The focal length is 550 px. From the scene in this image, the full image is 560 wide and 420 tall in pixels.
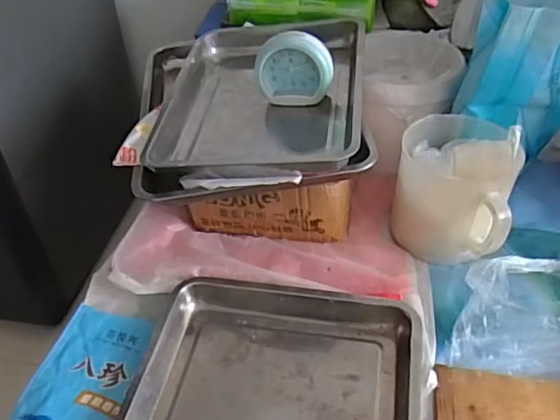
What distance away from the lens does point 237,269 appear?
0.783 metres

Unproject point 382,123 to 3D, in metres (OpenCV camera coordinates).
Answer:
(0.165, -0.139, 0.885)

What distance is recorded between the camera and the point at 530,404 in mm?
645

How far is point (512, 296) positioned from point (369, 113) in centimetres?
35.4

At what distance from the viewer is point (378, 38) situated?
3.324 ft

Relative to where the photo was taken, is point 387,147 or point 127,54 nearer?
point 387,147

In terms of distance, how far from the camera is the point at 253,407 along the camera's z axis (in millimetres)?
670

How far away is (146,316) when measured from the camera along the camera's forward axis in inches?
31.22

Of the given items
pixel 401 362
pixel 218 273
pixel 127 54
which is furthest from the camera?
pixel 127 54

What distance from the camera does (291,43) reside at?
2.609ft

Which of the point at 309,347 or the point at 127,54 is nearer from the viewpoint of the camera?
the point at 309,347

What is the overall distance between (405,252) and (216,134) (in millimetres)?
343

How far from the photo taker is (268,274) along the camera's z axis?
2.544ft

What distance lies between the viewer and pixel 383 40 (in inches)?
39.74

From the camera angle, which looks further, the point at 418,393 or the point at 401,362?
the point at 401,362

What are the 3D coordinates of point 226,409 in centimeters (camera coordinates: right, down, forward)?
(-6.5, 24.5, 66.9)

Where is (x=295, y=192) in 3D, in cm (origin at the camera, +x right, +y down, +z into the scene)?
(2.2, -2.6, 79.3)

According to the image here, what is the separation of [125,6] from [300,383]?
3.424ft

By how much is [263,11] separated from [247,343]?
2.001 feet

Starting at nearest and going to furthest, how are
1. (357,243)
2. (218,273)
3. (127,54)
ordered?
(218,273)
(357,243)
(127,54)

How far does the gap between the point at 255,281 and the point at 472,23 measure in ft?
1.571

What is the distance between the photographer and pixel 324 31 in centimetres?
96.5

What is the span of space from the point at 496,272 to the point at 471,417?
0.198m
